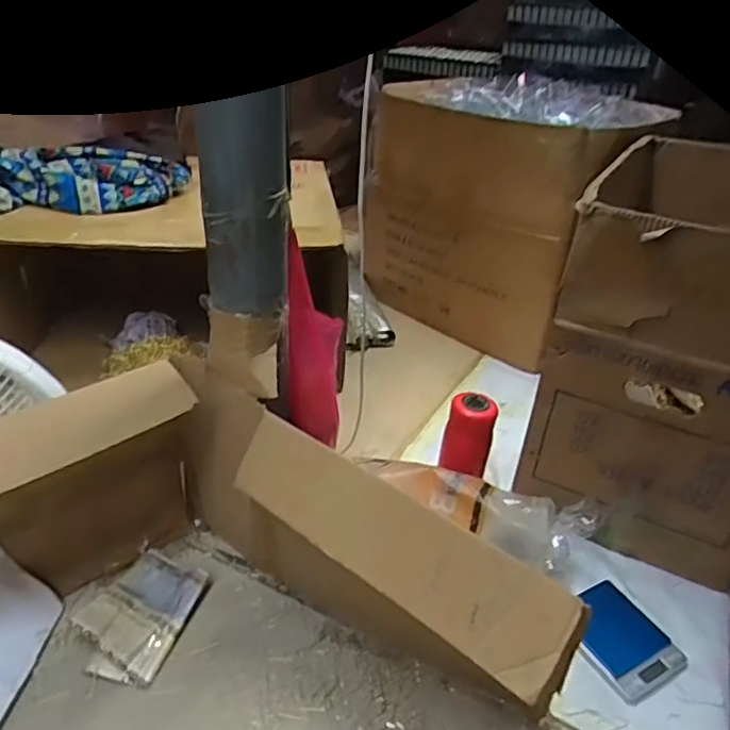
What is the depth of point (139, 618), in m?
0.696
